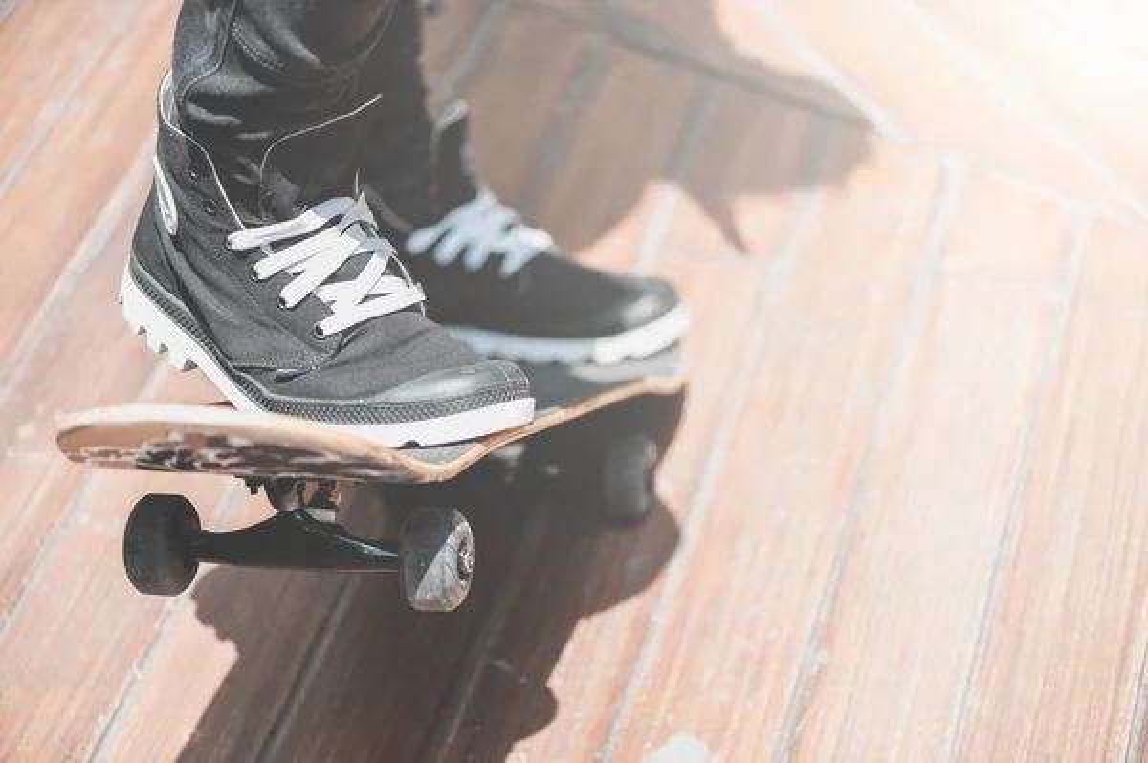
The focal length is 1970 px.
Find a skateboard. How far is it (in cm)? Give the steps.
Position in the image: (320, 461)
Opposite edges: (67, 456), (670, 438)
Apparent size = √((670 - 67)² + (456 - 438)²) = 603 px
Actual size ≈ 36.8 cm
Depth = focal length × actual size / apparent size = 1970 × 36.8 / 603 = 120.2 cm
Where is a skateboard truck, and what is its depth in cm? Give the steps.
Position in the image: (297, 545)
Opposite edges: (125, 534), (473, 553)
Apparent size = √((473 - 125)² + (553 - 534)²) = 349 px
Actual size ≈ 21.3 cm
Depth = focal length × actual size / apparent size = 1970 × 21.3 / 349 = 120.2 cm
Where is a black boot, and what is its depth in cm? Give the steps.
Position in the image: (301, 297)
Opposite edges: (155, 186), (496, 431)
Apparent size = √((496 - 155)² + (431 - 186)²) = 420 px
Actual size ≈ 25.9 cm
Depth = focal length × actual size / apparent size = 1970 × 25.9 / 420 = 121.5 cm
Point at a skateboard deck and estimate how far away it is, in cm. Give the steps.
Position in the image: (326, 444)
Opposite edges: (67, 456), (682, 387)
Apparent size = √((682 - 67)² + (456 - 387)²) = 619 px
Actual size ≈ 34.7 cm
Depth = focal length × actual size / apparent size = 1970 × 34.7 / 619 = 110.4 cm
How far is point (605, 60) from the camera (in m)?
1.691
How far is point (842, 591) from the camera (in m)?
1.361
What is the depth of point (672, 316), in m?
1.438
